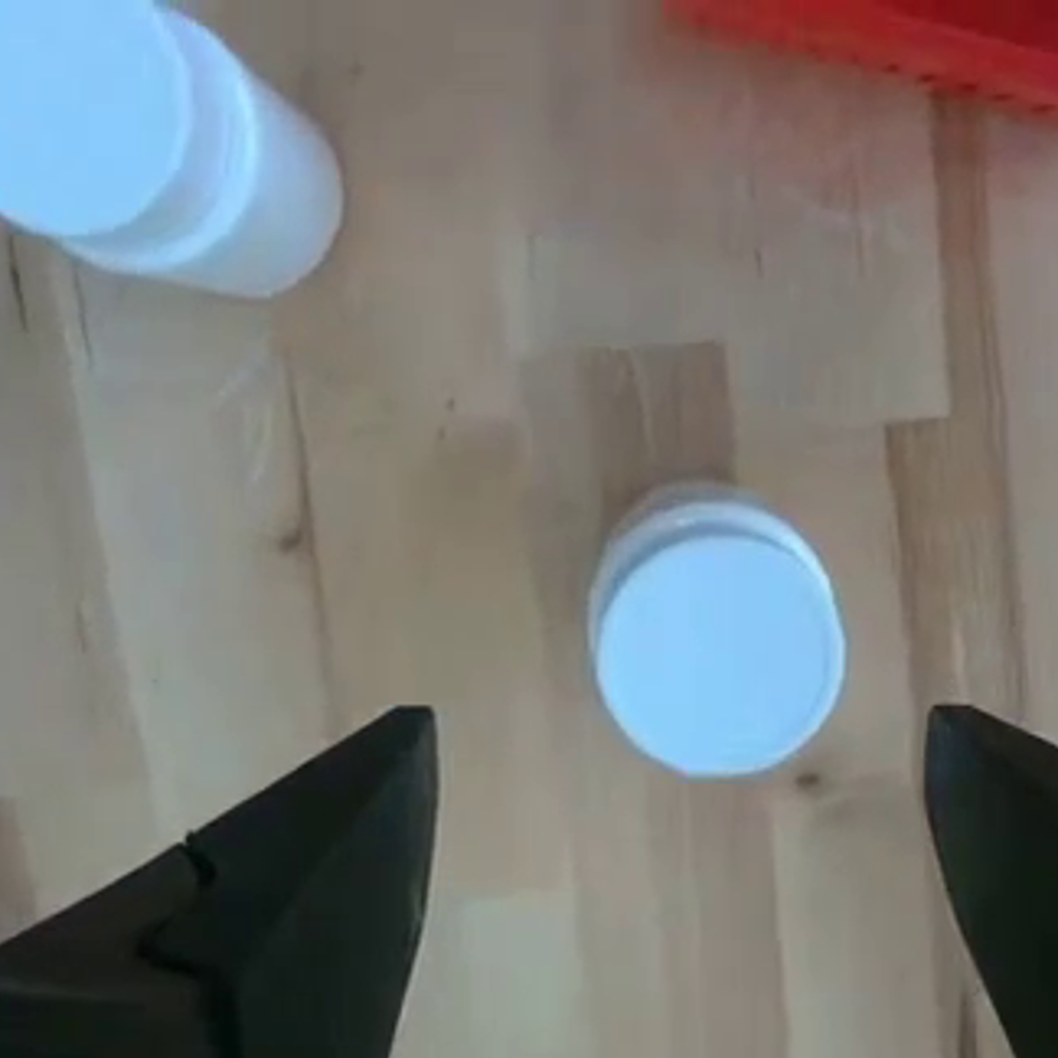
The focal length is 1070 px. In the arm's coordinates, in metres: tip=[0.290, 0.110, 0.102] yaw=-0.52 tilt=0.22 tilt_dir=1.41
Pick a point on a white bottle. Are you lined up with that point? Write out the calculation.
White bottle: at (135, 151)
Going straight down, the gripper lands at: (707, 663)
Gap right in the image: about -0.077 m
Gap up in the image: about 0.070 m
Image right, in the arm's axes = (cos(yaw), sin(yaw)) = (cos(-0.52), sin(-0.52)) = (0.868, -0.497)
Image up, in the arm's axes = (-sin(yaw), cos(yaw)) = (0.497, 0.868)
Move = gap right * image right + gap up * image up = -0.077 * (0.868, -0.497) + 0.070 * (0.497, 0.868) = (-0.032, 0.099) m
New position = tip + move = (0.290, 0.110) + (-0.032, 0.099) = (0.258, 0.209) m
Distance to move = sqrt((-0.032)^2 + 0.099^2) = 0.104 m
Lined up (within 0.02 m)? 0.104 >= 0.02, so no
